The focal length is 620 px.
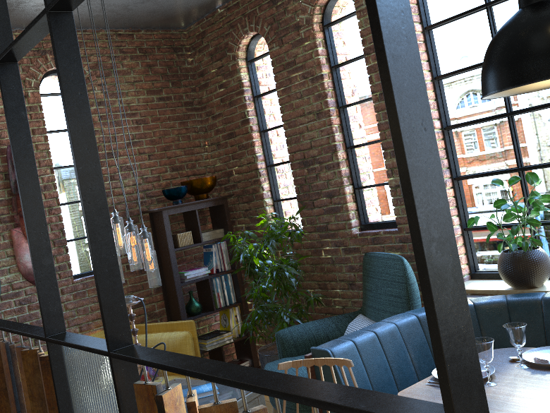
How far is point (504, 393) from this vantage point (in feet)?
8.95

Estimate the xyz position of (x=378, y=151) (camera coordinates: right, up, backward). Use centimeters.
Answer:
(74, 40, -462)

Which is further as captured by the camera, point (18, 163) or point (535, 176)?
point (535, 176)

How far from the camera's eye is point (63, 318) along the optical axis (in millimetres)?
1434

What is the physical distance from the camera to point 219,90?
5.63 metres

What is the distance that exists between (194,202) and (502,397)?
10.4 feet

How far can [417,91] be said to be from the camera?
61 centimetres

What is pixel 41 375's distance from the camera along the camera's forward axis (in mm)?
1540

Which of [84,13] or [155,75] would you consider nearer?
[84,13]

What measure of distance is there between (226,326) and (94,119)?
85.5 inches

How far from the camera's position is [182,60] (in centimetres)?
582

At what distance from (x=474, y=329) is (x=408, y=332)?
0.39m

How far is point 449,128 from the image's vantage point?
14.1 feet

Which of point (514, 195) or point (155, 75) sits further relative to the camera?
point (155, 75)

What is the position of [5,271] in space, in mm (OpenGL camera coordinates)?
(-2061, -503, -4566)

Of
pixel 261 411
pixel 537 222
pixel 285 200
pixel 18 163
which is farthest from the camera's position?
pixel 285 200

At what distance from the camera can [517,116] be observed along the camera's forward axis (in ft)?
13.1

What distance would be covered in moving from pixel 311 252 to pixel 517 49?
2957 millimetres

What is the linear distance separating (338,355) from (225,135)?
2.94 meters

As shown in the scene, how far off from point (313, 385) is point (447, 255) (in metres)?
0.27

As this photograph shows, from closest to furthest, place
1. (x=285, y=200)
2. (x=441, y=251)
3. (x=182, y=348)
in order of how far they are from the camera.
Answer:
1. (x=441, y=251)
2. (x=182, y=348)
3. (x=285, y=200)

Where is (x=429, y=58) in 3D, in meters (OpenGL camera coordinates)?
(1.02, 0.99, -4.31)

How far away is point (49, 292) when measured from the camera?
1418 mm
